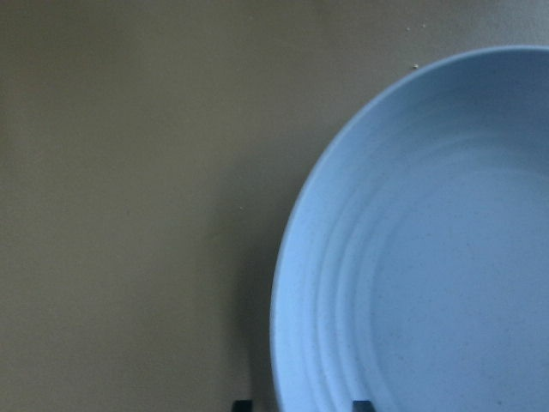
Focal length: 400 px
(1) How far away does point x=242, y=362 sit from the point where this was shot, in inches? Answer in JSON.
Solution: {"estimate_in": 7}
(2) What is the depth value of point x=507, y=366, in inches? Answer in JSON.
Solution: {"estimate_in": 7}
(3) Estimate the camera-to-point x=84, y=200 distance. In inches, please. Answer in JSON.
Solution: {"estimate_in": 7}
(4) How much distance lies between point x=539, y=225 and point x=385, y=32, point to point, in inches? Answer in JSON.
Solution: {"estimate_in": 5}
